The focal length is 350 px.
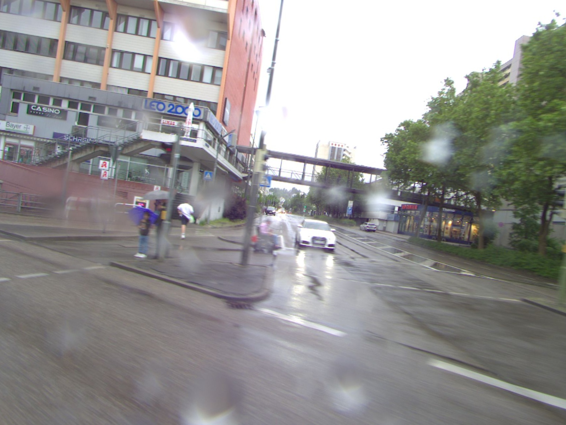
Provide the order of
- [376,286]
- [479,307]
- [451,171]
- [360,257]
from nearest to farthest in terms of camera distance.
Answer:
[479,307], [376,286], [360,257], [451,171]

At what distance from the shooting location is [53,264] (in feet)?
25.4

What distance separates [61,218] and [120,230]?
14.3 feet

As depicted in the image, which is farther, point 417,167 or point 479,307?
point 417,167

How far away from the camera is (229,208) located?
3266 centimetres

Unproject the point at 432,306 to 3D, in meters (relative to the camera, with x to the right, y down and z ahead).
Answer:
(3.33, 2.01, 7.60)

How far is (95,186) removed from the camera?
2486 cm

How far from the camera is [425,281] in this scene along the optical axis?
1126 centimetres

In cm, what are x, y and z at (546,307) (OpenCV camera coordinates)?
(674, 234, 858)

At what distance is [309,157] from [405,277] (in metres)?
36.6

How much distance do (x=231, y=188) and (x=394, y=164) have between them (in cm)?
2390

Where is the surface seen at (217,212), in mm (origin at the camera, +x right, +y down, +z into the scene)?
(-5544, 35, 29879)

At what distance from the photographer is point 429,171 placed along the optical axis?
105 feet

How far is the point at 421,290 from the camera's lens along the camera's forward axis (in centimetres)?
954

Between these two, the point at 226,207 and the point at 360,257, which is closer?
the point at 360,257

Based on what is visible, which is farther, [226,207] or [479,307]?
[226,207]

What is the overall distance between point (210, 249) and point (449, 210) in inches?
1974

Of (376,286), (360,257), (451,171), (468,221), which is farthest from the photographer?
(468,221)

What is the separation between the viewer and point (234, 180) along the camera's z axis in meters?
47.6

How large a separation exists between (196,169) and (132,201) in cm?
874

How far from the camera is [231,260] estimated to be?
11137 millimetres

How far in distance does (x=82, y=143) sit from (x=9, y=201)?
11496 mm

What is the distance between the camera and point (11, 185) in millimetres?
22139
